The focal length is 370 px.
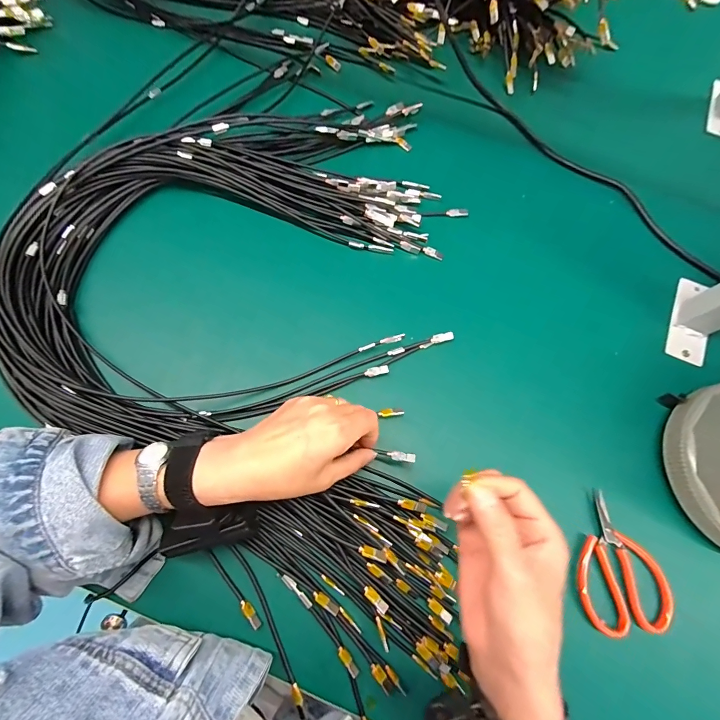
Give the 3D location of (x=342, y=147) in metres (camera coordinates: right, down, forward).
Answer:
(-0.023, -0.258, 0.468)

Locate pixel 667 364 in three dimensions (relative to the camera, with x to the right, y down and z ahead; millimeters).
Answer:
(320, 7, 399)

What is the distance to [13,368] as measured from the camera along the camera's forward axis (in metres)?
0.338

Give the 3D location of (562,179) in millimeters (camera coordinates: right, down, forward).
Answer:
(245, -217, 477)

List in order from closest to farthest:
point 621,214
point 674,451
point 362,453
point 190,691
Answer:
point 190,691 → point 362,453 → point 674,451 → point 621,214

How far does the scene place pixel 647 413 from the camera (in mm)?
379

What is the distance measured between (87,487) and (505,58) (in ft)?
2.266

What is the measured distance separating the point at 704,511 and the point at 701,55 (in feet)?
2.121

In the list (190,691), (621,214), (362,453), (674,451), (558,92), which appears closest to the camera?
(190,691)

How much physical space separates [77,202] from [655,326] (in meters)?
0.640

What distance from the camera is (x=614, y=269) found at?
17.21 inches

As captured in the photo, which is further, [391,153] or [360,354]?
[391,153]

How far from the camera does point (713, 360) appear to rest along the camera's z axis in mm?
403

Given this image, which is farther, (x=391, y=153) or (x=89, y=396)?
(x=391, y=153)

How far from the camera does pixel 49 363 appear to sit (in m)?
0.324

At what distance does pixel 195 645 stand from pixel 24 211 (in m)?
0.443

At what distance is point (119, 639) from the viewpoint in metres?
0.203

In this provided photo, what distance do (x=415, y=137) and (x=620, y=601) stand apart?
537 millimetres

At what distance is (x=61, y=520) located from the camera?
22.4 centimetres

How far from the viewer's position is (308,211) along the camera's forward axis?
42.3 centimetres

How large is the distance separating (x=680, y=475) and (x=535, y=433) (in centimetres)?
11.9

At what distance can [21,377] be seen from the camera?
13.06 inches
